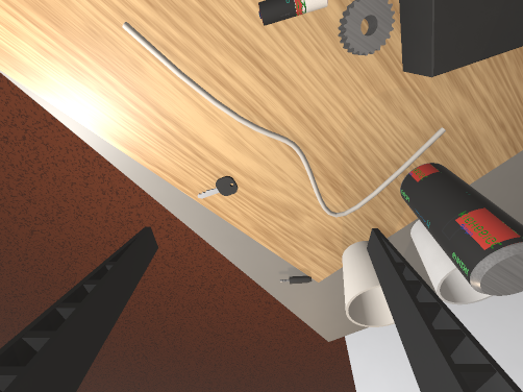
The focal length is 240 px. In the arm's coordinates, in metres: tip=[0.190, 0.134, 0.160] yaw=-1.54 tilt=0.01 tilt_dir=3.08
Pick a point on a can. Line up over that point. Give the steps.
Can: at (476, 233)
Spot straight below the gripper: (273, 142)
Offset right in the image ≈ 0.150 m
Offset up in the image ≈ -0.027 m
Image right, in the arm's axes = (cos(yaw), sin(yaw)) = (cos(-1.54), sin(-1.54)) = (0.031, -1.000)
Image up, in the arm's axes = (-sin(yaw), cos(yaw)) = (1.000, 0.031)
Move = offset right × image right + offset up × image up = 0.150 × (0.031, -1.000) + (-0.027) × (1.000, 0.031) = (-0.022, -0.151) m
Goal = tip + move = (0.190, 0.134) + (-0.022, -0.151) = (0.168, -0.017) m
Length of the move = √((-0.022)² + (-0.151)²) = 0.153 m
Lined up before the move (within 0.02 m)? 0.153 ≥ 0.02, so no
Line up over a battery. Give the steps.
Battery: at (294, 3)
Spot straight below the gripper: (273, 142)
Offset right in the image ≈ 0.017 m
Offset up in the image ≈ 0.108 m
Image right, in the arm's axes = (cos(yaw), sin(yaw)) = (cos(-1.54), sin(-1.54)) = (0.031, -1.000)
Image up, in the arm's axes = (-sin(yaw), cos(yaw)) = (1.000, 0.031)
Move = offset right × image right + offset up × image up = 0.017 × (0.031, -1.000) + 0.108 × (1.000, 0.031) = (0.109, -0.014) m
Goal = tip + move = (0.190, 0.134) + (0.109, -0.014) = (0.299, 0.120) m
Length of the move = √(0.109² + (-0.014)²) = 0.110 m
Lined up before the move (within 0.02 m)? 0.110 ≥ 0.02, so no
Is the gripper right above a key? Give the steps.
Key: at (221, 188)
Spot straight below the gripper: (273, 142)
Offset right in the image ≈ -0.059 m
Offset up in the image ≈ -0.052 m
Image right, in the arm's axes = (cos(yaw), sin(yaw)) = (cos(-1.54), sin(-1.54)) = (0.031, -1.000)
Image up, in the arm's axes = (-sin(yaw), cos(yaw)) = (1.000, 0.031)
Move = offset right × image right + offset up × image up = -0.059 × (0.031, -1.000) + (-0.052) × (1.000, 0.031) = (-0.054, 0.057) m
Goal = tip + move = (0.190, 0.134) + (-0.054, 0.057) = (0.136, 0.191) m
Length of the move = √((-0.054)² + 0.057²) = 0.079 m
Lined up (within 0.02 m)? 0.079 ≥ 0.02, so no
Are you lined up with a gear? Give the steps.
Gear: at (375, 23)
Spot straight below the gripper: (273, 142)
Offset right in the image ≈ 0.078 m
Offset up in the image ≈ 0.097 m
Image right, in the arm's axes = (cos(yaw), sin(yaw)) = (cos(-1.54), sin(-1.54)) = (0.031, -1.000)
Image up, in the arm's axes = (-sin(yaw), cos(yaw)) = (1.000, 0.031)
Move = offset right × image right + offset up × image up = 0.078 × (0.031, -1.000) + 0.097 × (1.000, 0.031) = (0.099, -0.075) m
Goal = tip + move = (0.190, 0.134) + (0.099, -0.075) = (0.289, 0.059) m
Length of the move = √(0.099² + (-0.075)²) = 0.124 m
Lined up (within 0.02 m)? 0.124 ≥ 0.02, so no
